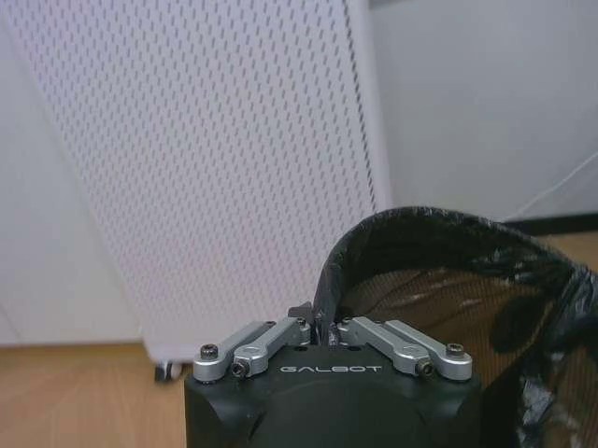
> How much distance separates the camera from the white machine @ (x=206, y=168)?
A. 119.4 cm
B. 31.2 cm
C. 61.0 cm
C
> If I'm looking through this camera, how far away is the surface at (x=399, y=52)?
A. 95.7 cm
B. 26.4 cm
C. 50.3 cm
A
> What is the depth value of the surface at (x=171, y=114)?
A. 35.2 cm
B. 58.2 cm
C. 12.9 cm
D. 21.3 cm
B
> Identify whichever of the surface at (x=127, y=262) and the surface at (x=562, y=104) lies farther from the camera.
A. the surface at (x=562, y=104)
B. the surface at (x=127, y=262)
A
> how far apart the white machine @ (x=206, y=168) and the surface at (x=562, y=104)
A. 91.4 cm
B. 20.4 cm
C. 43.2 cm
A
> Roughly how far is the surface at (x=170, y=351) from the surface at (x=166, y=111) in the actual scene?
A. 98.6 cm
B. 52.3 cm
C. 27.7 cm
B
